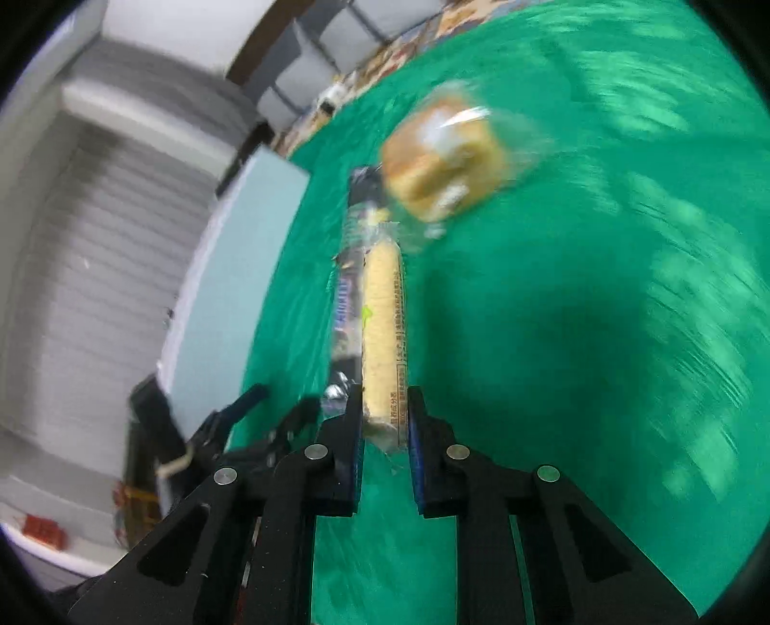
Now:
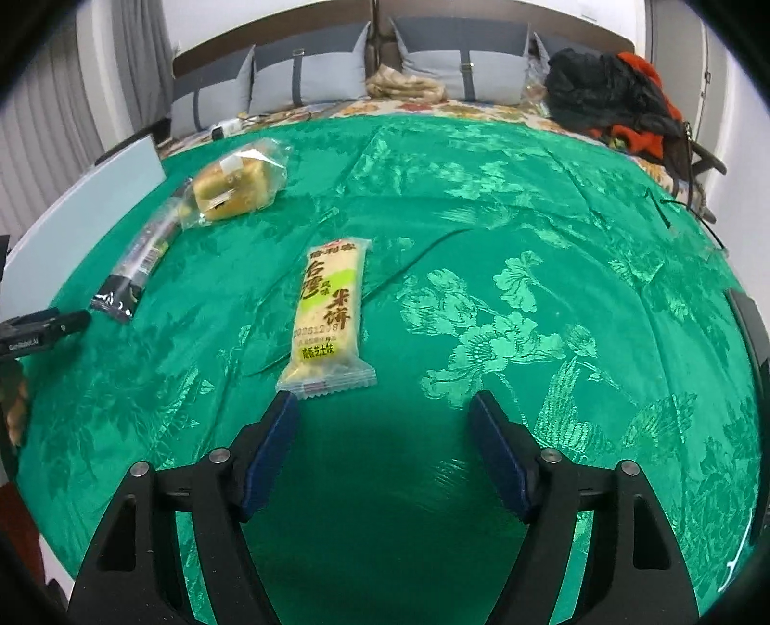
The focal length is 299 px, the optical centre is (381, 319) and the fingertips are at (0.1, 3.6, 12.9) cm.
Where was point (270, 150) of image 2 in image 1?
[466, 99]
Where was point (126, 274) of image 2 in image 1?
[353, 348]
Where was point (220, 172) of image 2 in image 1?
[432, 155]
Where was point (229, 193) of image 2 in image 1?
[459, 183]
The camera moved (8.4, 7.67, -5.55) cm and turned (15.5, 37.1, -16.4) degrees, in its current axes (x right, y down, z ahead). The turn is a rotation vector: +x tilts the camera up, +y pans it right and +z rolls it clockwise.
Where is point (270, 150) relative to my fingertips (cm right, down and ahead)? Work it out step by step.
Match in image 1: (466, 99)
Lens distortion: too large to triangulate
Estimated depth ~ 24.2 cm
Right of the camera ~ -10.8 cm
Down from the camera ~ -16.4 cm
From the fingertips = (right, down, depth) - fingertips = (-10.8, -16.4, 24.2) - (0.1, 3.6, 12.9) = (-10.9, -20.0, 11.3) cm
Between the fingers? no
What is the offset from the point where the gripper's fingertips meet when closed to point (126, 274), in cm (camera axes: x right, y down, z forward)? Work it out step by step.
Match in image 1: (353, 348)
Lens distortion: too large to triangulate
Estimated depth ~ 18.1 cm
Right of the camera ~ -21.4 cm
Down from the camera ~ -3.8 cm
From the fingertips = (right, down, depth) - fingertips = (-21.4, -3.8, 18.1) - (0.1, 3.6, 12.9) = (-21.5, -7.4, 5.2) cm
Between the fingers? no
